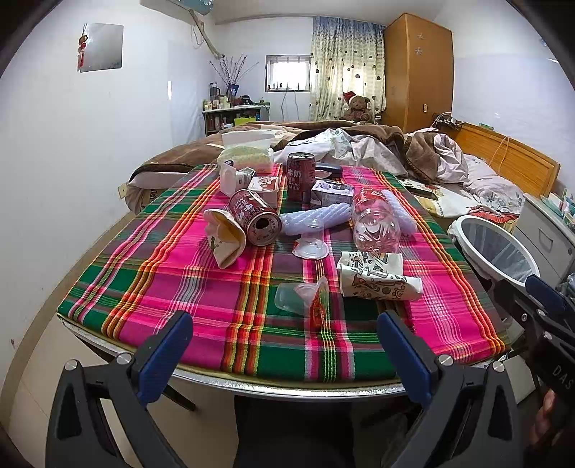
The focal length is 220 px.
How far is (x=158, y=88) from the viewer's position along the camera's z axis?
4.046 ft

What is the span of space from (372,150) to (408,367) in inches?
38.21

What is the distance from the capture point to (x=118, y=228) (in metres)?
1.20

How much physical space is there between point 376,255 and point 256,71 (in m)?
2.89

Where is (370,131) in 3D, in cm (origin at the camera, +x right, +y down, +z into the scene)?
(41.1, -55.9, 88.9)

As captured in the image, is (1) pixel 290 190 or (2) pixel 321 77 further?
(2) pixel 321 77

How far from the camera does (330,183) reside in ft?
1.23

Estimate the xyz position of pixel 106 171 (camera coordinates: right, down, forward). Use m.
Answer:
(-1.125, -0.490, 1.000)

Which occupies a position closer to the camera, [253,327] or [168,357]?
[168,357]

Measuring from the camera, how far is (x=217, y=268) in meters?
0.25

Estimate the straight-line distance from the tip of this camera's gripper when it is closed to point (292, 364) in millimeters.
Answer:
58

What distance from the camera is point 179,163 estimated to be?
0.67m

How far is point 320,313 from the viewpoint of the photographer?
0.18 m

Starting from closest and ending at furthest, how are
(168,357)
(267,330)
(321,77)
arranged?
(168,357), (267,330), (321,77)

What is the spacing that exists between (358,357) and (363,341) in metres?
0.02

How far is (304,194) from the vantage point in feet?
1.24

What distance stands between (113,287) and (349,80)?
2.90 m

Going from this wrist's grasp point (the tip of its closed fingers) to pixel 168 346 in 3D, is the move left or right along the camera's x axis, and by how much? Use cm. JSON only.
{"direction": "left", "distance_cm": 4.9}

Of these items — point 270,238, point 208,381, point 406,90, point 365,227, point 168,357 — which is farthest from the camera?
point 406,90

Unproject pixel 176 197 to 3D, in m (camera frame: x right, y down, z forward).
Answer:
(-0.227, -0.110, 0.420)

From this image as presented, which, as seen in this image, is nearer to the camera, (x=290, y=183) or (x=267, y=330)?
(x=267, y=330)

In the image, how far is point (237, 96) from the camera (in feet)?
7.42

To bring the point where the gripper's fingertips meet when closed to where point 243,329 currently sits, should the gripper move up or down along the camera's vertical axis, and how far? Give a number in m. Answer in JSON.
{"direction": "down", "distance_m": 0.033}

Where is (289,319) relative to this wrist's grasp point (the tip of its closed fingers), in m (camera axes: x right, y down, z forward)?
(0.005, 0.029, 0.065)

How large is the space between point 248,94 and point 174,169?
7.490 feet

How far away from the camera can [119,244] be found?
281 mm

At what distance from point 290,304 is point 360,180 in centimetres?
40.3
